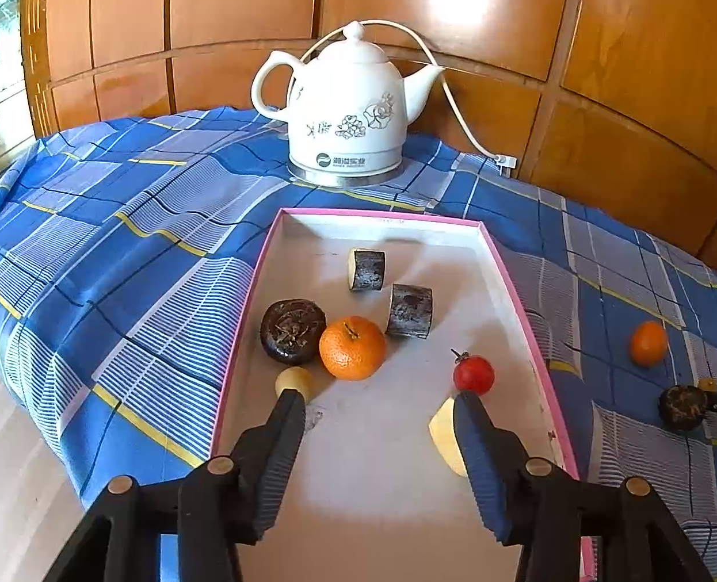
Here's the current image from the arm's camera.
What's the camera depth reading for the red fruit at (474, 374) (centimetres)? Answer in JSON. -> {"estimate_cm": 20.0}
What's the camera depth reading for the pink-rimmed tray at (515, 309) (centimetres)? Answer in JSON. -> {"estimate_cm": 23.7}
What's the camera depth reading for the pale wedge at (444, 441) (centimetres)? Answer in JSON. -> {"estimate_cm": 17.5}
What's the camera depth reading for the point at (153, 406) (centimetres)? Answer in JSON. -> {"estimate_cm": 19.0}
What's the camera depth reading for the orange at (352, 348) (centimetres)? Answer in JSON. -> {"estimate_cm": 19.7}
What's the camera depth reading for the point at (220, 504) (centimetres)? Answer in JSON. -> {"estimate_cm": 6.1}
